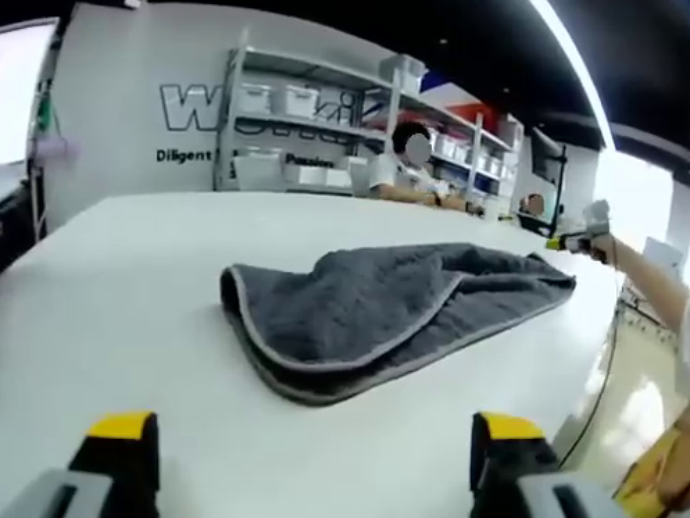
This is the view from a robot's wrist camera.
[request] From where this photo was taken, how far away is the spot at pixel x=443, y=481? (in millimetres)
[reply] That's 113 mm.
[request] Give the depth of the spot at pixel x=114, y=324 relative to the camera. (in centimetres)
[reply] That's 19.0 cm.
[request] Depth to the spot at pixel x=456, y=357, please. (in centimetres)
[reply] I'd estimate 23.1 cm.
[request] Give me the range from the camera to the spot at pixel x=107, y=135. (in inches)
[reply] Its depth is about 67.5 in.
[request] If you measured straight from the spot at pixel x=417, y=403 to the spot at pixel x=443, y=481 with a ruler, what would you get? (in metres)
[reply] ~0.063 m
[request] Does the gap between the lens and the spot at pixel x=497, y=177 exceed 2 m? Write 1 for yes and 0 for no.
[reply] 1
